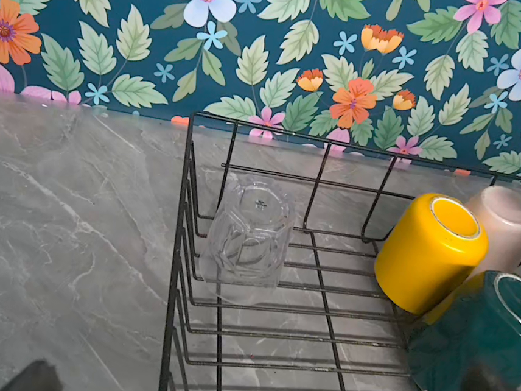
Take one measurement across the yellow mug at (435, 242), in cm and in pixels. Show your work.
Physical span ~ 11.7 cm
Edge pixels: (385, 293), (468, 210)
Apparent span = sqrt((468 - 385)**2 + (293 - 210)**2) = 117 px
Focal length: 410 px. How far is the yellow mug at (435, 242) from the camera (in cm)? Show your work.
Depth = focal length * physical span / apparent span = 410 * 11.7 / 117 = 41.0 cm
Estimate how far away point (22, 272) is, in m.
0.379
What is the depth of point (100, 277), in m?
0.395
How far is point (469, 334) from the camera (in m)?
0.325
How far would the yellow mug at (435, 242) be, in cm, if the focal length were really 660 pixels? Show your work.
Depth = focal length * physical span / apparent span = 660 * 11.7 / 117 = 66.0 cm
